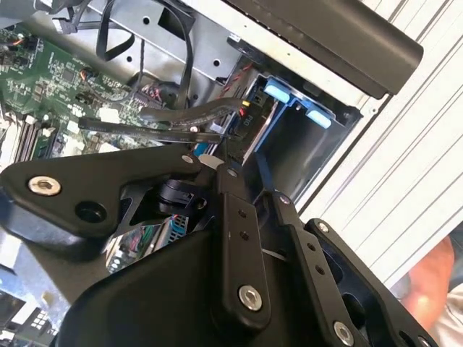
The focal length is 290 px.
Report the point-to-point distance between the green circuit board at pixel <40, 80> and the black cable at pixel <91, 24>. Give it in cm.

8.8 centimetres

